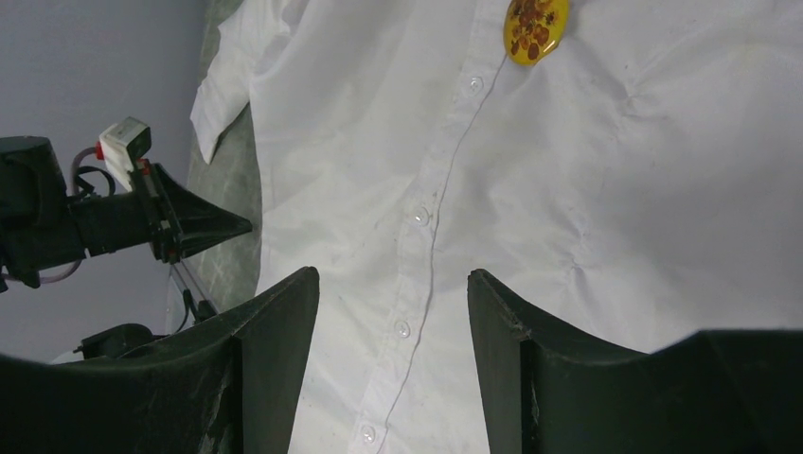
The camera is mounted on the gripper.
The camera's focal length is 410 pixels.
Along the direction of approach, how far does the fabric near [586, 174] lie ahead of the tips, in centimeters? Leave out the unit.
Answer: 6.6
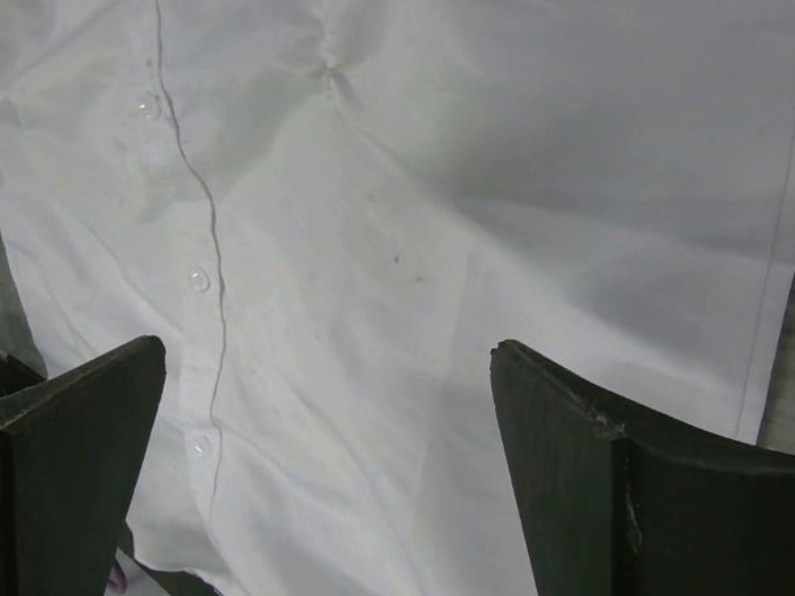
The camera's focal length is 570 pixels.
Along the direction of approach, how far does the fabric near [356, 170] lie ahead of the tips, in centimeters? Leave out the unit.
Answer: 7.0
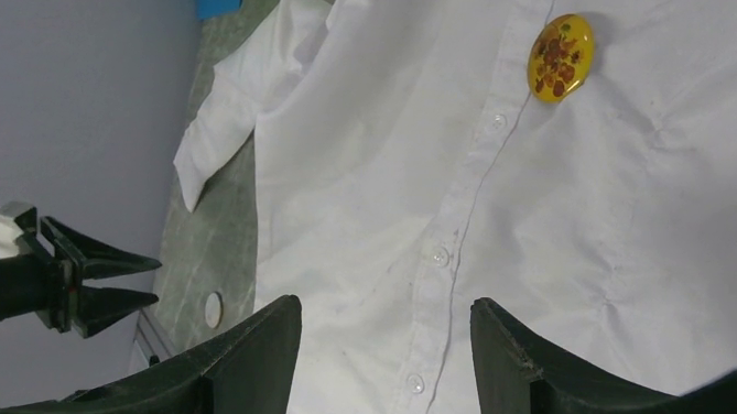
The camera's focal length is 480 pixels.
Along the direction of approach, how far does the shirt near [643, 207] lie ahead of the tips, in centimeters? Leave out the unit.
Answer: 7.4
